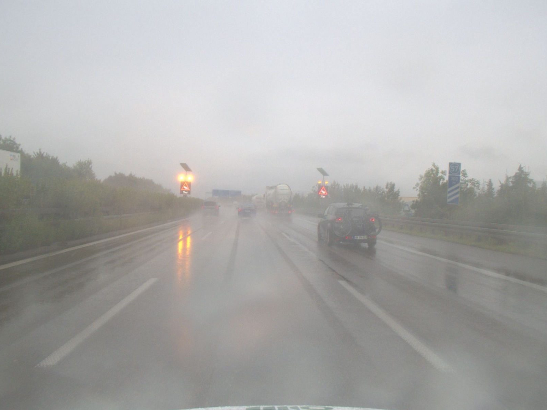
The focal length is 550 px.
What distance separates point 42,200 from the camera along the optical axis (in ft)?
65.0

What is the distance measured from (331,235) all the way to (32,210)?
9870 mm

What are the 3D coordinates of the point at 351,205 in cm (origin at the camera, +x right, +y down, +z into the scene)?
(265, 3, 1892)

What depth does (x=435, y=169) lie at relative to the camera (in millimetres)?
30575

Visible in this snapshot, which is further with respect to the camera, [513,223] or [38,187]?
[513,223]

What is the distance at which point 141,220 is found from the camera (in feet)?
108

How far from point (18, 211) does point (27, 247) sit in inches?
39.8

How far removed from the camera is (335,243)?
19.3 m

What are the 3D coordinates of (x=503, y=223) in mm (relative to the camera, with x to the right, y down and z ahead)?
(12580, 977, 30483)

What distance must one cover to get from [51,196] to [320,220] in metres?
9.67

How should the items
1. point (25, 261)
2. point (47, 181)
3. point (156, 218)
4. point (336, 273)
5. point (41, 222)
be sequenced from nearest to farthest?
point (25, 261)
point (41, 222)
point (336, 273)
point (47, 181)
point (156, 218)

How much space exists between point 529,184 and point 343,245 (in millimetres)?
15224

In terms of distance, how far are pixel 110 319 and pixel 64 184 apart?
1476 centimetres

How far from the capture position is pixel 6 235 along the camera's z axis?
14.8 meters

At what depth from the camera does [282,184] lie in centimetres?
6469

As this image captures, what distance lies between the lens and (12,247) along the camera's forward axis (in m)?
14.7

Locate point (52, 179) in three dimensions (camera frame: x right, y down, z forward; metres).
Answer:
(-8.29, -0.92, 20.47)

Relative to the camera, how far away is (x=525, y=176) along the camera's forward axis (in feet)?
96.7

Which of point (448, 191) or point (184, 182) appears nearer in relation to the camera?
point (448, 191)

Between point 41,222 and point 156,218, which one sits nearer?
point 41,222

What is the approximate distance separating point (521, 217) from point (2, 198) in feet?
81.6

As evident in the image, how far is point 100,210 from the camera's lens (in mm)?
24809

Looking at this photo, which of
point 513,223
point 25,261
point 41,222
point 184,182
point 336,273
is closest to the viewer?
point 25,261
